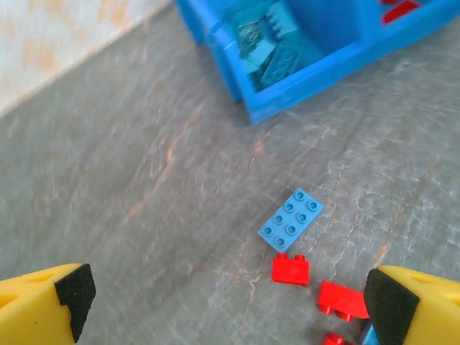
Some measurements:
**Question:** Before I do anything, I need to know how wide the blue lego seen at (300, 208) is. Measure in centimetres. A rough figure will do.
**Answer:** 3 cm

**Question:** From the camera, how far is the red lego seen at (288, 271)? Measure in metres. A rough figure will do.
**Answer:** 0.25 m

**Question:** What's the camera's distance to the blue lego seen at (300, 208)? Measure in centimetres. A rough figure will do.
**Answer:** 28 cm

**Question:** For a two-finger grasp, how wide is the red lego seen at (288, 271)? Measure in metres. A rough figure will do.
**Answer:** 0.02 m

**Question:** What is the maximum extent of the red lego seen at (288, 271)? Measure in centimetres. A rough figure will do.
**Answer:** 3 cm

